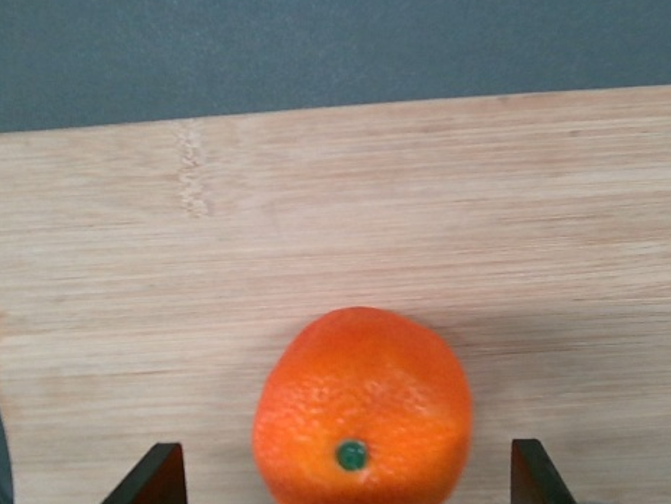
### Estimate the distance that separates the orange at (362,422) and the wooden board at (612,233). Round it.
about 0.11 m

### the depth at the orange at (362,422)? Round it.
about 0.15 m

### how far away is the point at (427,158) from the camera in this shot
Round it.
about 0.19 m

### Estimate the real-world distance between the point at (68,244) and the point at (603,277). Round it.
about 0.19 m

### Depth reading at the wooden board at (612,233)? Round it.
about 0.19 m

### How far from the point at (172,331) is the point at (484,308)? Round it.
about 0.12 m

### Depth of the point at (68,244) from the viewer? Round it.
about 0.21 m

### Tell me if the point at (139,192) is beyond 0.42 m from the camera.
no

